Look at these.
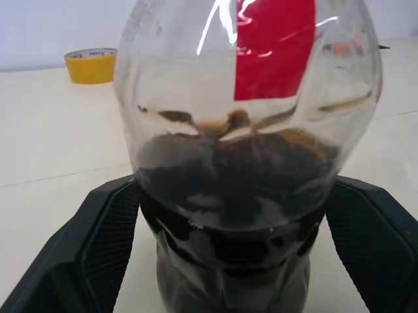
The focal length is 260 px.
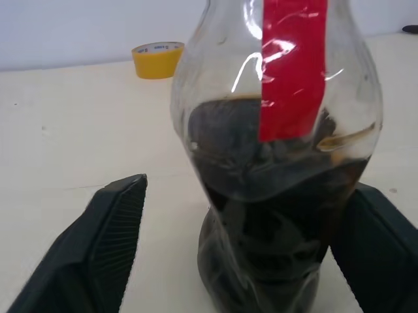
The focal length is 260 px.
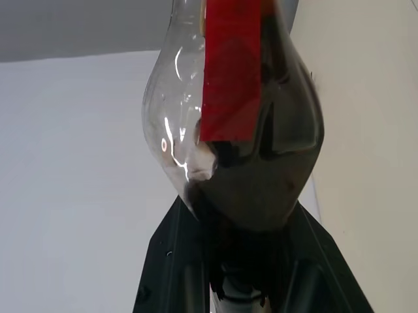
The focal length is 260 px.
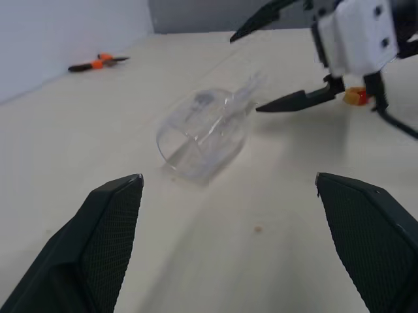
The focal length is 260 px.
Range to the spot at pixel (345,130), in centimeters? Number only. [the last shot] 28.5
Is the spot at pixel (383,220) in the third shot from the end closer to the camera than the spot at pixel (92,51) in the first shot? yes
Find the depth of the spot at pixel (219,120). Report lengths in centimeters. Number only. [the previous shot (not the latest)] 6.1
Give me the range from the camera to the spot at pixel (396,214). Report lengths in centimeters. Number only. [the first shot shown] 6.5
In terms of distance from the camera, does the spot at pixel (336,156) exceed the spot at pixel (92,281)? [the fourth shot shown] yes
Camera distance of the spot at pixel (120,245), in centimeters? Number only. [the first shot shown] 7.5
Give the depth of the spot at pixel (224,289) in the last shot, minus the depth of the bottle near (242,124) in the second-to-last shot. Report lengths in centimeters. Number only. 10.9
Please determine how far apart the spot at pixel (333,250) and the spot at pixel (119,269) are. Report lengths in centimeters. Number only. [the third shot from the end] 6.7
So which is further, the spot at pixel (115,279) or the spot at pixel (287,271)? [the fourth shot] spot at pixel (287,271)
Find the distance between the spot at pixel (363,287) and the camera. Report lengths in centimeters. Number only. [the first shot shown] 7.1
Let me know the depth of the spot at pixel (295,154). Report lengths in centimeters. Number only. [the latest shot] 26.9
